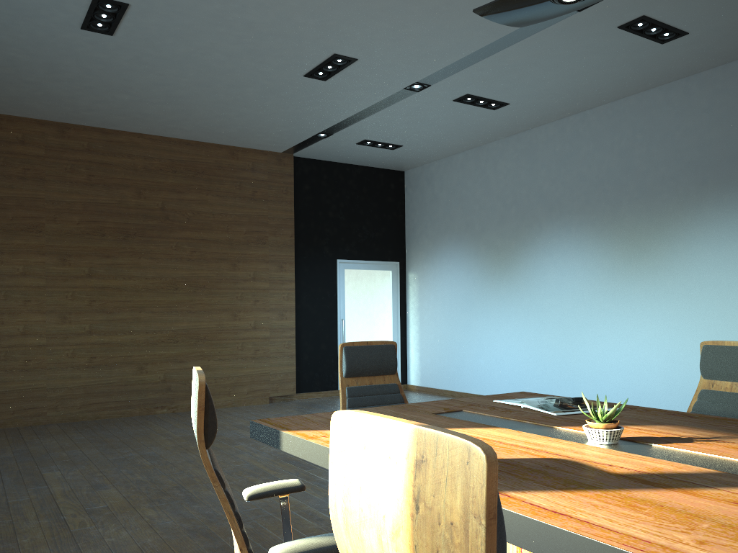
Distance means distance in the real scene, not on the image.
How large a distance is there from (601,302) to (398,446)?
712 cm

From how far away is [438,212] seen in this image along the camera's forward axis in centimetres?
1008

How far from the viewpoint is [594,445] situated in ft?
7.66

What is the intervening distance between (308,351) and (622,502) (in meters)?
8.34

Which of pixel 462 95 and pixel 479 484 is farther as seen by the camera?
pixel 462 95

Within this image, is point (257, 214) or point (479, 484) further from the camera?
point (257, 214)

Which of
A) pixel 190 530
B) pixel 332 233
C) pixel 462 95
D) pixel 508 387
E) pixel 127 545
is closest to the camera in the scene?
pixel 127 545

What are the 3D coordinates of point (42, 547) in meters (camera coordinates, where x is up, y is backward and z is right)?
(-1.35, -3.57, -1.82)

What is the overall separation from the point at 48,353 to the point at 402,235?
568 cm

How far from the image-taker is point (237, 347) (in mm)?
9080

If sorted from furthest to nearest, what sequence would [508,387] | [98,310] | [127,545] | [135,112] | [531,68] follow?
[508,387]
[98,310]
[135,112]
[531,68]
[127,545]

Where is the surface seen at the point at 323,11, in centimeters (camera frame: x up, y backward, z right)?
(236, -511, -37)

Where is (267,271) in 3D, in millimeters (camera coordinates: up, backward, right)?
(512, -9353, -1483)

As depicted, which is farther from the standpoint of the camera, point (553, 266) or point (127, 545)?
point (553, 266)

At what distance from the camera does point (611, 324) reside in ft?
24.3

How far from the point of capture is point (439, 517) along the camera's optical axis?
85 centimetres

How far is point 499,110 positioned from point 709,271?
300 cm

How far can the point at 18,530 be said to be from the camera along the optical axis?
3867 mm

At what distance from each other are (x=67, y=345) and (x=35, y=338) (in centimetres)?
36

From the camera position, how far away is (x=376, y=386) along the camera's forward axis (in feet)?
12.5

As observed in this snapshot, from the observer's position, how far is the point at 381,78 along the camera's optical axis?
6578 millimetres

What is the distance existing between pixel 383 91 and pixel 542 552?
622 cm

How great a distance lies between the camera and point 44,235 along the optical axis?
7776 millimetres
